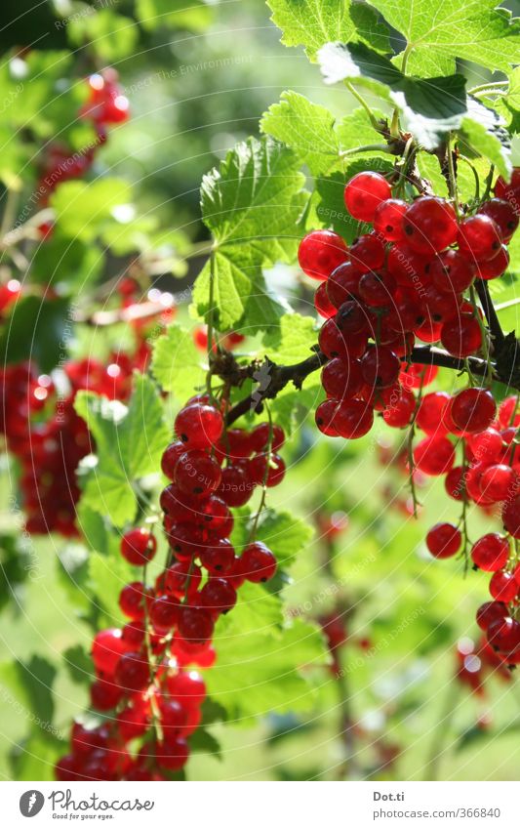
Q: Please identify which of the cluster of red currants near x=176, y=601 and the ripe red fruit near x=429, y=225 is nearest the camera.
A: The ripe red fruit is nearer.
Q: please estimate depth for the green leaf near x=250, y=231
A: Maybe 24.8 cm.
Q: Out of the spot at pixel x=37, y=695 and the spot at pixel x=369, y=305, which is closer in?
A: That would be the spot at pixel x=369, y=305.
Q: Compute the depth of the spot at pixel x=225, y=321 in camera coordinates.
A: About 24.6 cm from the camera.
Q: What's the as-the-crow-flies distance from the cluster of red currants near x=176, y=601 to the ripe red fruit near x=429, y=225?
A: Around 8.7 cm.
